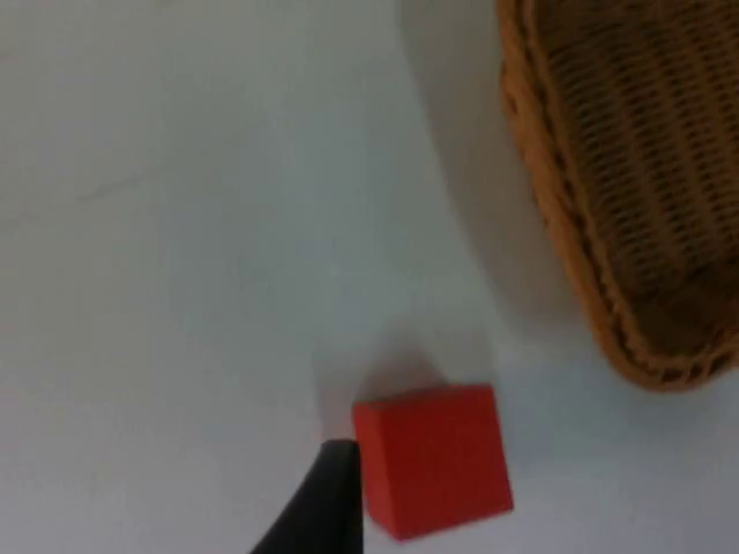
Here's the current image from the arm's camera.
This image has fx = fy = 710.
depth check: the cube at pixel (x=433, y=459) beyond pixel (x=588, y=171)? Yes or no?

no

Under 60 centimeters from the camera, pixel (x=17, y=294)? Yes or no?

yes

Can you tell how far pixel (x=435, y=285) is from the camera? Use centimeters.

about 34.3 centimeters

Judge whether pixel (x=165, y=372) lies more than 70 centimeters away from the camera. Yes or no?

no

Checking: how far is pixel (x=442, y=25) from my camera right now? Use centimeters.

about 36.5 centimeters

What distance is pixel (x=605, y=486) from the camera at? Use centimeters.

about 34.8 centimeters

